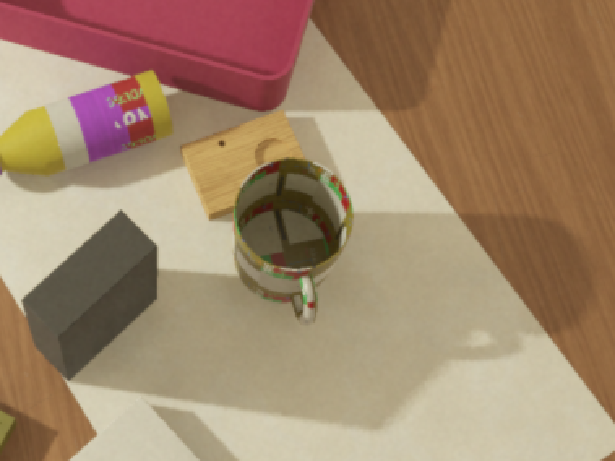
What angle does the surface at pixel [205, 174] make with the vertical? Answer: approximately 89 deg
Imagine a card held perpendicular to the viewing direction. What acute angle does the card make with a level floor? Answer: approximately 20 deg
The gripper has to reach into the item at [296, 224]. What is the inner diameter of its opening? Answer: approximately 0.08 metres
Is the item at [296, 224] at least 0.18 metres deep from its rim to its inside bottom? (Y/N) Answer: N
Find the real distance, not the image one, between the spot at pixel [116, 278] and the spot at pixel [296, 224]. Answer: approximately 0.21 metres
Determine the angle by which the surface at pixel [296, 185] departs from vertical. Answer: approximately 3 deg
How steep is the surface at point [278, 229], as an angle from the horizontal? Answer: approximately 0 deg
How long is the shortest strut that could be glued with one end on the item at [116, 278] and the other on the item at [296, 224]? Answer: approximately 0.06 metres
